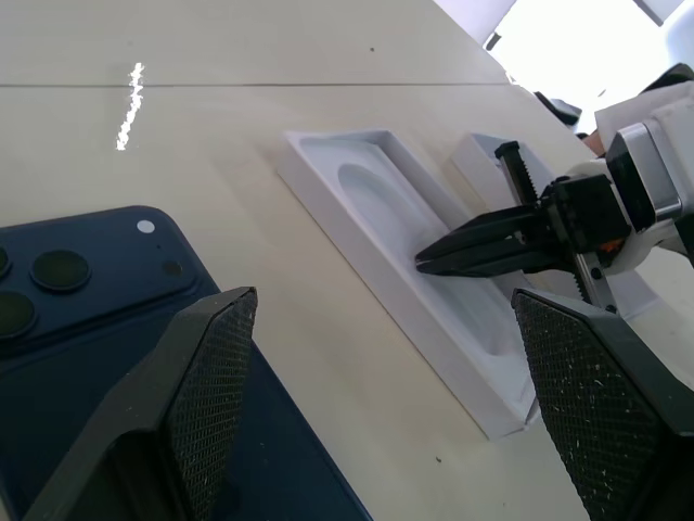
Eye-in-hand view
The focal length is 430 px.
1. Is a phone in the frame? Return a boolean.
true
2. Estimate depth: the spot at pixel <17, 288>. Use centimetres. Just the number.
12.1
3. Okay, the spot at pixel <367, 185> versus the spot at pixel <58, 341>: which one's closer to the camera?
spot at pixel <58, 341>
